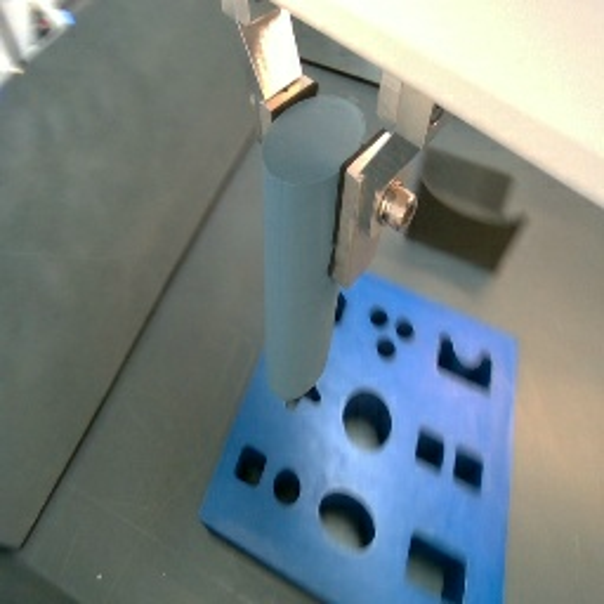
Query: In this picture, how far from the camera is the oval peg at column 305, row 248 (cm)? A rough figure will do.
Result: ~13 cm
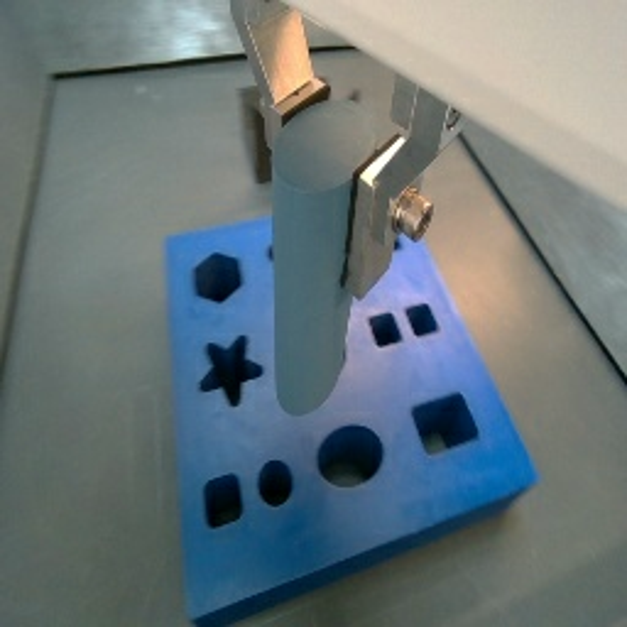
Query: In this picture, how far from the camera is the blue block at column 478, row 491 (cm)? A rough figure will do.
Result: ~24 cm
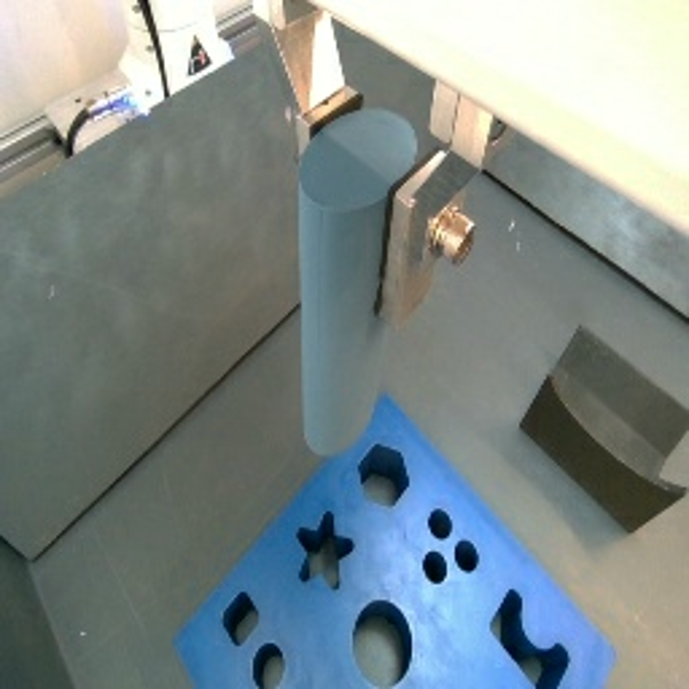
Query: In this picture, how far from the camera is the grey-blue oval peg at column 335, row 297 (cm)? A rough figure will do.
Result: ~13 cm
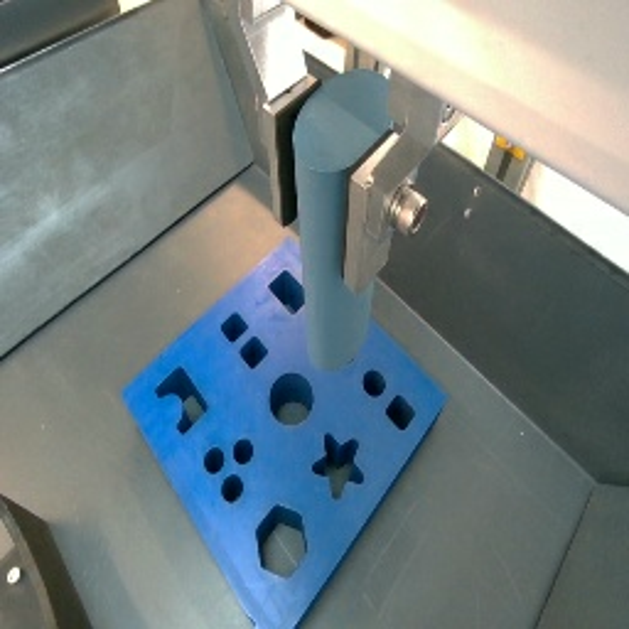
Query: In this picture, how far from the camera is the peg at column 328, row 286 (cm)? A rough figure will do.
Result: ~15 cm
